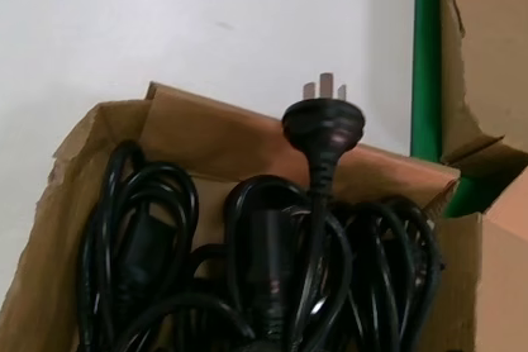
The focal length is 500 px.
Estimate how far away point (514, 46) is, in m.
0.410
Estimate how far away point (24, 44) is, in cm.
26.0
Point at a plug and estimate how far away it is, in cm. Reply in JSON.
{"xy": [323, 127], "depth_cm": 20.3}
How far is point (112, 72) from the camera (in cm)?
27.4
